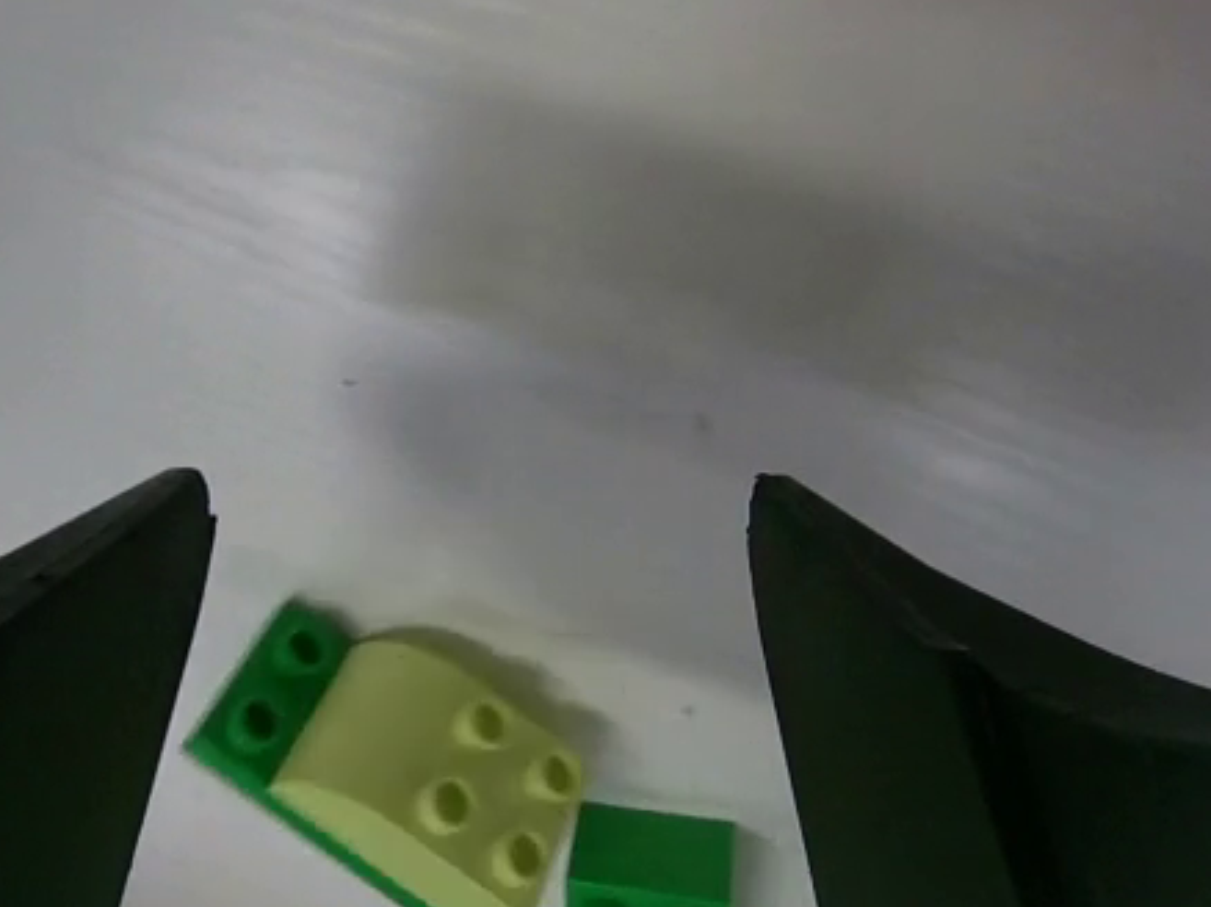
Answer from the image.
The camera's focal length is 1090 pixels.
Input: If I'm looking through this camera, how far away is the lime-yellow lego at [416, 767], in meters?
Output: 0.18 m.
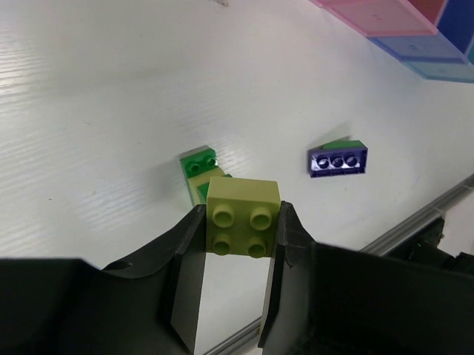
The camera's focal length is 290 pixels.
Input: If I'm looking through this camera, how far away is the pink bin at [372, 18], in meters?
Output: 0.27 m.
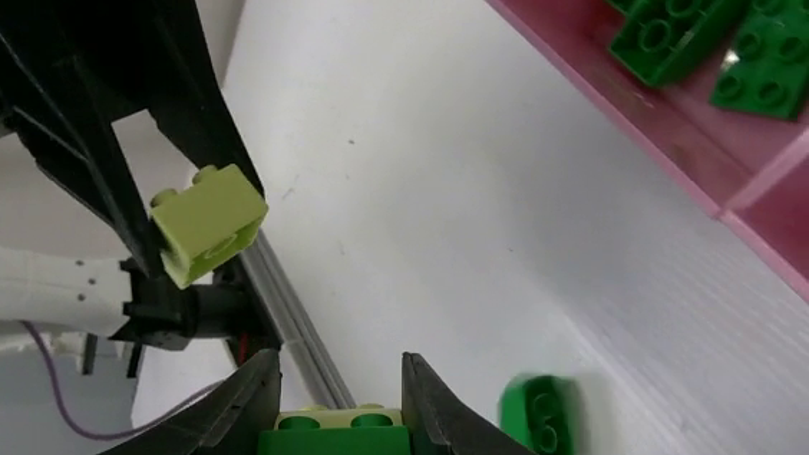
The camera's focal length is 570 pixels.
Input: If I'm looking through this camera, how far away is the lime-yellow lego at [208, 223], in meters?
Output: 0.17 m.
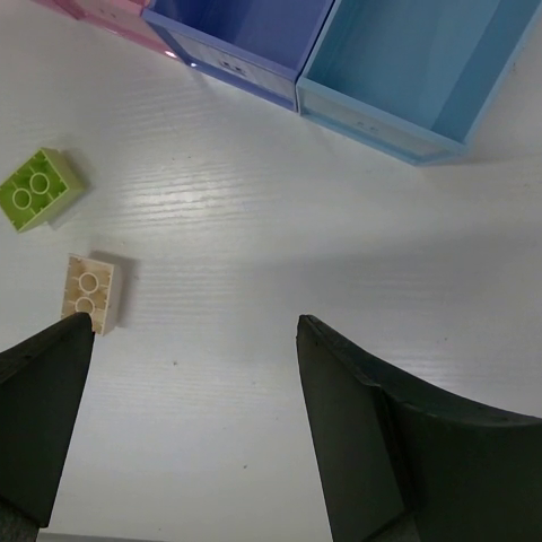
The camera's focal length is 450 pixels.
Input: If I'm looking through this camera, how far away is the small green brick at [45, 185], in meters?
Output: 0.28 m.
